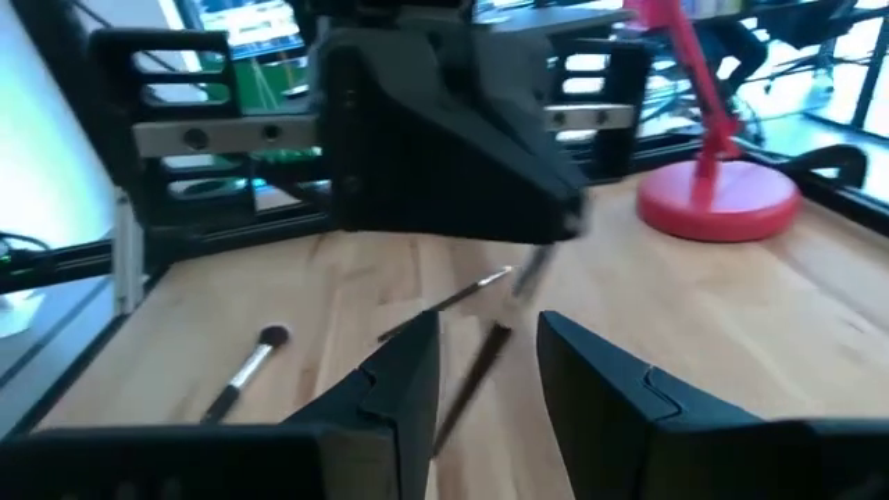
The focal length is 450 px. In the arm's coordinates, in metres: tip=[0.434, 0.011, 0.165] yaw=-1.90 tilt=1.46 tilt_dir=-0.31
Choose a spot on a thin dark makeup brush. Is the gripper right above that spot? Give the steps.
Thin dark makeup brush: at (459, 296)
Where the gripper would land: below the picture
Error right in the picture ≈ -0.034 m
Error up in the picture ≈ 0.261 m
Picture right, in the arm's axes = (cos(yaw), sin(yaw)) = (cos(-1.90), sin(-1.90)) = (-0.323, -0.946)
Picture up, in the arm's axes = (-sin(yaw), cos(yaw)) = (0.946, -0.323)
Move = error right · picture right + error up · picture up = -0.034 · (-0.323, -0.946) + 0.261 · (0.946, -0.323) = (0.258, -0.052) m
New position = tip + move = (0.434, 0.011) + (0.258, -0.052) = (0.692, -0.041) m
Distance to move = √(0.258² + (-0.052)²) = 0.263 m
Lined up (within 0.02 m)? 0.263 ≥ 0.02, so no
